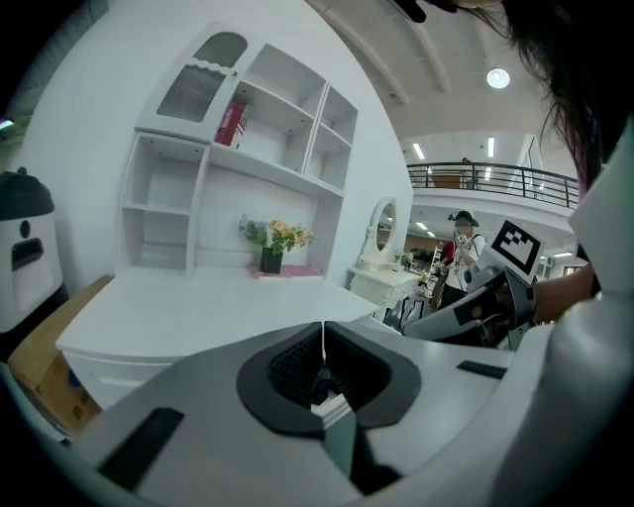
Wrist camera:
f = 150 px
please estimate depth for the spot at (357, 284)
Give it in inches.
Its depth is about 53.5 inches.

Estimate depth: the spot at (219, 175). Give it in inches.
That's 23.9 inches.

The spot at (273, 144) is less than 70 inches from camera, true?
Yes

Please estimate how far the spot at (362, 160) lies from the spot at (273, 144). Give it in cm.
Around 83.3 centimeters.

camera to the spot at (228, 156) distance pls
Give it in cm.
Somewhere near 49.8 centimeters.

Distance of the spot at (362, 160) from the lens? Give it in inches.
About 47.7 inches from the camera.

